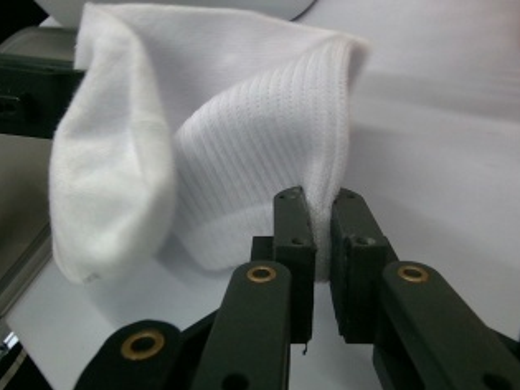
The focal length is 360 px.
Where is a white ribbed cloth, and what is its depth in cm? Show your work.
Position in the image: (203, 126)
Endpoints: (58, 128), (341, 178)
Span in pixels = sqrt((341 - 58)^2 + (178 - 128)^2) = 287 px
Real span ≈ 7.6 cm
Distance = focal length * real span / span in pixels = 360 * 7.6 / 287 = 9.5 cm
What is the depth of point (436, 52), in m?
0.151
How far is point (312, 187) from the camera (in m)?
0.093
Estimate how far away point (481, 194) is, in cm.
11.2
